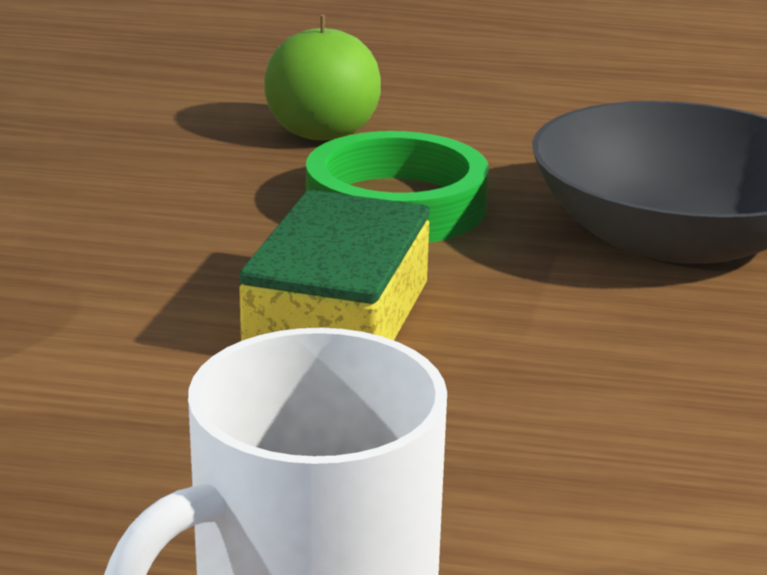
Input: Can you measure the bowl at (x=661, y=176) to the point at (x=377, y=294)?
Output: Estimated: 25.3 centimeters.
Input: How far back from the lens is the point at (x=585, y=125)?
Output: It's about 77.1 centimeters away.
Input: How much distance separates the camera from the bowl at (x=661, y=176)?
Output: Roughly 77.8 centimeters from the viewpoint.
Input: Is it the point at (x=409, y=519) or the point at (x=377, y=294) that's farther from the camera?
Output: The point at (x=377, y=294), it's more distant.
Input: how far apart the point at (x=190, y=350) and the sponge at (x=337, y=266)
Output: Roughly 7.5 centimeters.
